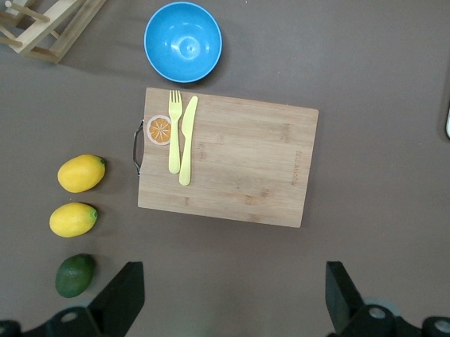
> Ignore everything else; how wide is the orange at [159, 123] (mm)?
It measures about 46 mm.
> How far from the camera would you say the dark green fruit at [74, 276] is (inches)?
Looks like 23.1 in.
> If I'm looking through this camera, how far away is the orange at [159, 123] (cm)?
It's about 58.5 cm away.
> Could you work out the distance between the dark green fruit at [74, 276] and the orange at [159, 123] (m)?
Just about 0.335 m.
